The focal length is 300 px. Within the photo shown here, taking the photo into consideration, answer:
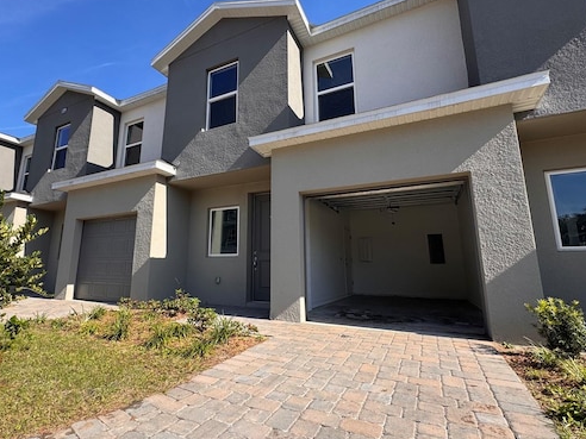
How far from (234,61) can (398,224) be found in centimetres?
782

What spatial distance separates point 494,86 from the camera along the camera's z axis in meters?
5.12

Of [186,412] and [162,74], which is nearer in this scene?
[186,412]

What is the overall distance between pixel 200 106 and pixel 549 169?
8115 mm

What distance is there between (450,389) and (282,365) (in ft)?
5.81

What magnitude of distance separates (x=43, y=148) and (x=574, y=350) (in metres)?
15.9

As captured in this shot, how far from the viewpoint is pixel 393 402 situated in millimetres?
2959

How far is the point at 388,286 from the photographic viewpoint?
11462 mm

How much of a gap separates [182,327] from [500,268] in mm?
5060

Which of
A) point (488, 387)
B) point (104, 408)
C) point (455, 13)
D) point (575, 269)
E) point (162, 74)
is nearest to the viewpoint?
point (104, 408)

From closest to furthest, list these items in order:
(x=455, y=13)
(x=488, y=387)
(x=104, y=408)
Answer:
(x=104, y=408) < (x=488, y=387) < (x=455, y=13)

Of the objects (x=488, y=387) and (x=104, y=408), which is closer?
(x=104, y=408)

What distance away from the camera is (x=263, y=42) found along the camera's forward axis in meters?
8.01

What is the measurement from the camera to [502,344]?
489 centimetres

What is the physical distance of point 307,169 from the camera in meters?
6.41

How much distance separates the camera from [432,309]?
851 cm

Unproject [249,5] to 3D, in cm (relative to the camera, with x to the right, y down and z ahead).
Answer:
(-123, -581, 797)

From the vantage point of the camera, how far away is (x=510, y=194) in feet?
16.9

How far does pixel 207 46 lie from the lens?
28.7ft

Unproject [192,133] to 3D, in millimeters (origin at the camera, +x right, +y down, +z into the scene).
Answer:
(-2923, -2458, 8330)

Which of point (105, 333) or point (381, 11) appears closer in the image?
point (105, 333)

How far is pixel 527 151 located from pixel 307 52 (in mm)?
5741

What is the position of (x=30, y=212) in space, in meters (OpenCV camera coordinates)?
(-10.64, -0.29, 11.10)
